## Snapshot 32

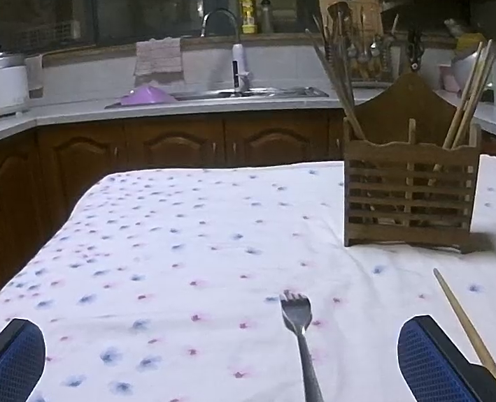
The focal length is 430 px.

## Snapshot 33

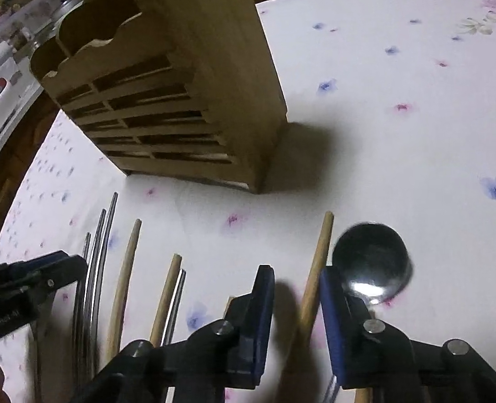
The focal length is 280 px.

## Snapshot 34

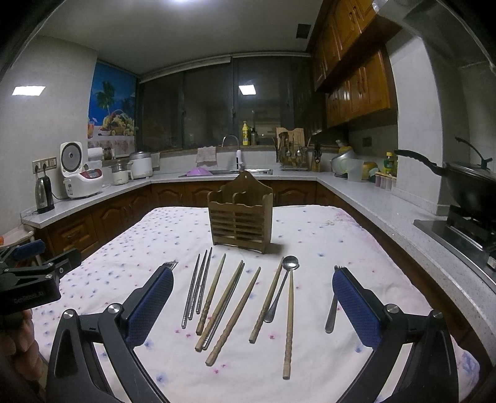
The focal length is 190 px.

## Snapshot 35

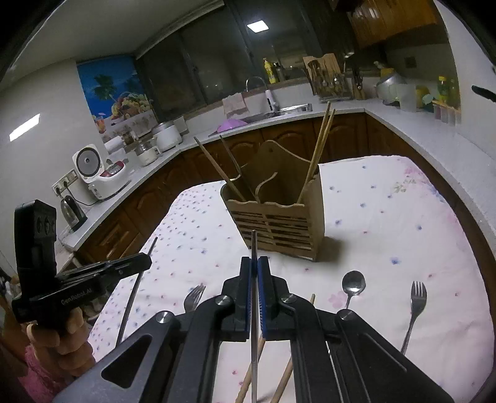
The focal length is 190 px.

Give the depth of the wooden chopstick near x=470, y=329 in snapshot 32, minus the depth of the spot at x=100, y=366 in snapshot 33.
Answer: 15.8 cm
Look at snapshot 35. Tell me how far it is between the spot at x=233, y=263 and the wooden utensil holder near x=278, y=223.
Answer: 13.0 cm
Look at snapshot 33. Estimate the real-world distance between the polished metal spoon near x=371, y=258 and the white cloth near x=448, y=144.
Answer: 8.9 cm
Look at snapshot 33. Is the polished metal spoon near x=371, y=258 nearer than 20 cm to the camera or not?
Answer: Yes
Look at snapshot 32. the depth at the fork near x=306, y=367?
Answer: 28.0 cm
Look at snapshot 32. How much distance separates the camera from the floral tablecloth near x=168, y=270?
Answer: 42.2 cm
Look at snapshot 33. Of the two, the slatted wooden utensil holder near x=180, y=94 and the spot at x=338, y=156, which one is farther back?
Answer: The spot at x=338, y=156
